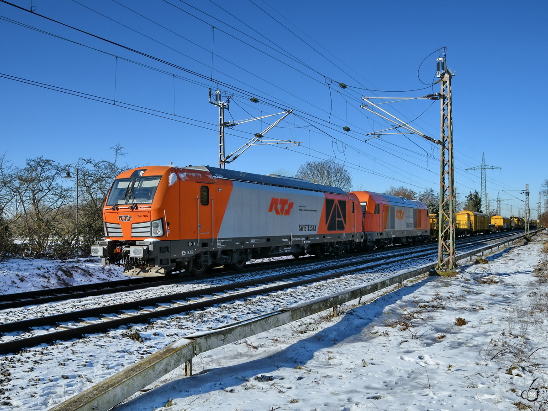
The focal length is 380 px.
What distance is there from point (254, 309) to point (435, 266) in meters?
8.09

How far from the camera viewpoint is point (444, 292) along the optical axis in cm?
1005

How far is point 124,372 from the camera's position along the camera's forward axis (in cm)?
369

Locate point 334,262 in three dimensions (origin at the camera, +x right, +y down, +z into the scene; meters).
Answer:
(2.69, 2.55, 17.05)

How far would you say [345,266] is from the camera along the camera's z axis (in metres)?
15.4

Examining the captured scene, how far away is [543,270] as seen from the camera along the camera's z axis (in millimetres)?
15109

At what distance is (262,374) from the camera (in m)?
4.53

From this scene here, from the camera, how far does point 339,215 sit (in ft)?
63.7

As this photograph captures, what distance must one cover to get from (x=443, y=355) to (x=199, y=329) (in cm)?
390

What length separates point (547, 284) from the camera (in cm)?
1174

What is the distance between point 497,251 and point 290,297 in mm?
21395

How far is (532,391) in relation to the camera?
3918mm

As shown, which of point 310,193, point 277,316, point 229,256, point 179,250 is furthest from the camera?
point 310,193

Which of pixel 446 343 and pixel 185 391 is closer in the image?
pixel 185 391

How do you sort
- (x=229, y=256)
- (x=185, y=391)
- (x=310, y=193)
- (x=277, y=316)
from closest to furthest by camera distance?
(x=185, y=391) → (x=277, y=316) → (x=229, y=256) → (x=310, y=193)

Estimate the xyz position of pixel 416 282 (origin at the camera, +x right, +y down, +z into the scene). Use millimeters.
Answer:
(4417, 2389, 11797)

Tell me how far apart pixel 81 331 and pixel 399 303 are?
6454mm

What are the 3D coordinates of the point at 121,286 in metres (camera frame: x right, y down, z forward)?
(-4.51, 2.38, 11.22)

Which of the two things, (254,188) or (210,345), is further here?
(254,188)

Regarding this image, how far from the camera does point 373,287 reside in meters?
8.62

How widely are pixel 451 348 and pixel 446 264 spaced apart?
9.64 meters

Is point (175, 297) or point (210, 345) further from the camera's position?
point (175, 297)

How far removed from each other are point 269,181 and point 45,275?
325 inches
